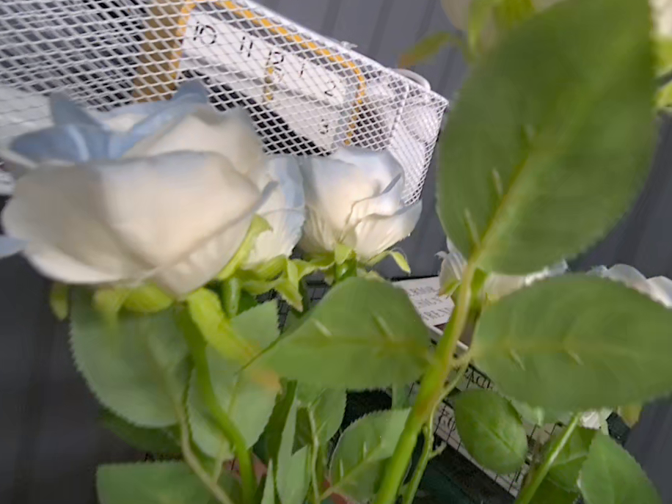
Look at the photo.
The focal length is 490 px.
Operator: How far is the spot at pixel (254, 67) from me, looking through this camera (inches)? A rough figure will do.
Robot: Roughly 13 in from the viewpoint.
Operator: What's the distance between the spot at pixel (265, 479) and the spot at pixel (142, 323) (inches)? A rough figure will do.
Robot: Around 3 in, point to point.
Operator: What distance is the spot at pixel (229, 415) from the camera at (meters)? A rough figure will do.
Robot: The depth is 0.19 m.
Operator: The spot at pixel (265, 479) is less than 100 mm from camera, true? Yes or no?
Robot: No
